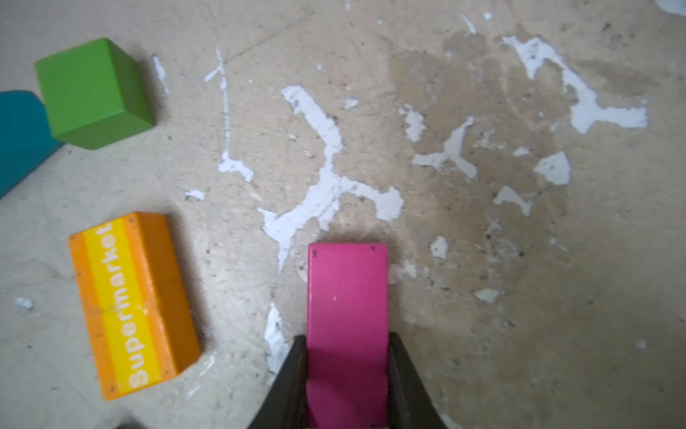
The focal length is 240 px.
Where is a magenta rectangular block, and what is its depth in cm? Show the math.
Pixel: (348, 269)
Edge pixels: (306, 336), (388, 336)
Span in pixels = 388 - 306 = 82 px
Real span ~ 2.8 cm
Distance from the camera = focal length * real span / span in pixels = 240 * 2.8 / 82 = 8.2 cm
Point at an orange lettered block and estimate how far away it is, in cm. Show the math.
Pixel: (139, 322)
Edge pixels: (111, 220), (154, 383)
Span in pixels = sqrt((154 - 111)**2 + (383 - 220)**2) = 169 px
Real span ~ 5.7 cm
Distance from the camera = focal length * real span / span in pixels = 240 * 5.7 / 169 = 8.1 cm
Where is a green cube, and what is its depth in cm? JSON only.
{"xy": [89, 78], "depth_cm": 9.3}
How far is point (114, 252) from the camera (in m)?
0.088
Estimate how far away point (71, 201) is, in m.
0.104
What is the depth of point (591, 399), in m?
0.097
